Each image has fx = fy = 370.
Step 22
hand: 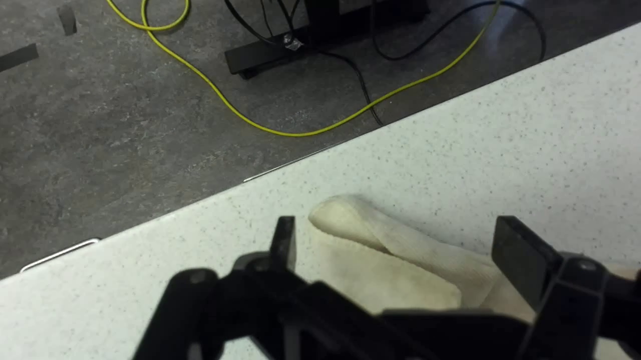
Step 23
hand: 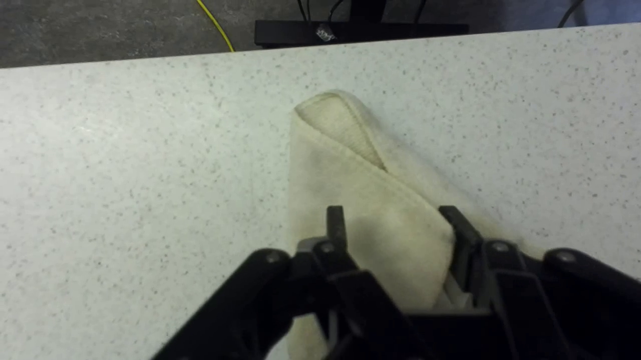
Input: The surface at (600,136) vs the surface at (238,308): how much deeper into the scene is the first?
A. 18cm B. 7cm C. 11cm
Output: C. 11cm
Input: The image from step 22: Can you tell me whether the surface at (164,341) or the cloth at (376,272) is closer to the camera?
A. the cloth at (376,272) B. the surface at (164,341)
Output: B. the surface at (164,341)
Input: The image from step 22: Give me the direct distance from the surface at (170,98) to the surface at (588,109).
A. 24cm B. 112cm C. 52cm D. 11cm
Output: B. 112cm
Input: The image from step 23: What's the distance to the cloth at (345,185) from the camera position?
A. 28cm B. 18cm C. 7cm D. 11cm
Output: B. 18cm
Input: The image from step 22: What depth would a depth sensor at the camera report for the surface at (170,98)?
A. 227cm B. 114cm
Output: B. 114cm
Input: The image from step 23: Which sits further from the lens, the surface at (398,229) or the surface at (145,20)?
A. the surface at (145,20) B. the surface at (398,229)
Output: A. the surface at (145,20)
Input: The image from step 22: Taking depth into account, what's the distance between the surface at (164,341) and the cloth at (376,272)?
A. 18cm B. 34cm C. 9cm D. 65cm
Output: A. 18cm
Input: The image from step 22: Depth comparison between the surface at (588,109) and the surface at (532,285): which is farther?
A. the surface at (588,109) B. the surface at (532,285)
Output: A. the surface at (588,109)
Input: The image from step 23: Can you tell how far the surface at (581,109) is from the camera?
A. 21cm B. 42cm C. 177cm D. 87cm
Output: A. 21cm
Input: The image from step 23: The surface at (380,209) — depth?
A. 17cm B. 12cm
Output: A. 17cm
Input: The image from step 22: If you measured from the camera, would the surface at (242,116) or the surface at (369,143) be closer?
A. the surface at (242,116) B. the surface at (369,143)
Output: B. the surface at (369,143)
